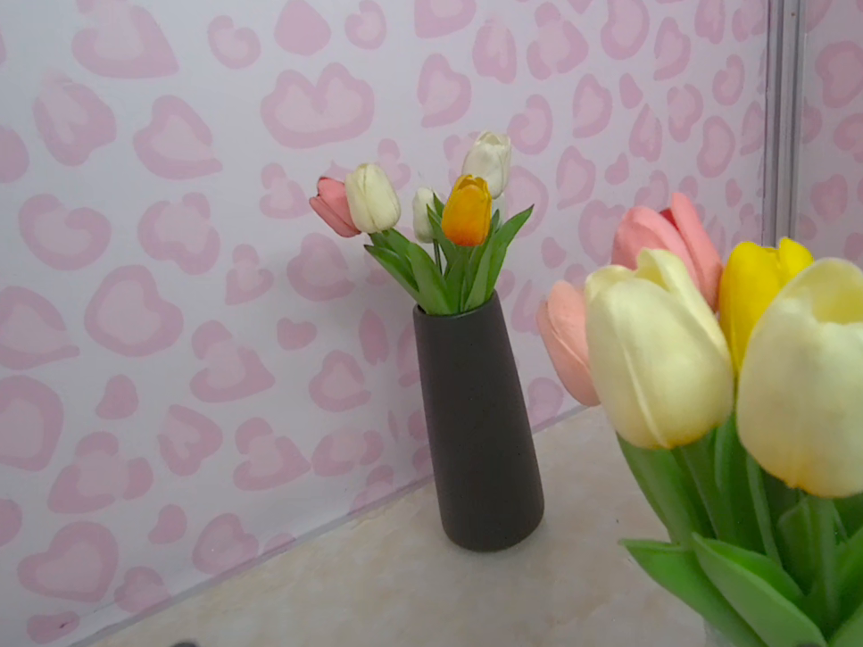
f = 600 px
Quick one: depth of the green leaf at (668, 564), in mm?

Looks like 151 millimetres.

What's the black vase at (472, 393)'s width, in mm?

Best guess: 85 millimetres.

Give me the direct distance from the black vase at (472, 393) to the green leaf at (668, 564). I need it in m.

Straight line: 0.336 metres.

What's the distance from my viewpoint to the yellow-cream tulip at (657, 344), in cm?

13.2 centimetres or so.

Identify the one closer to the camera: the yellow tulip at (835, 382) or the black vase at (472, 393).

The yellow tulip is closer to the camera.

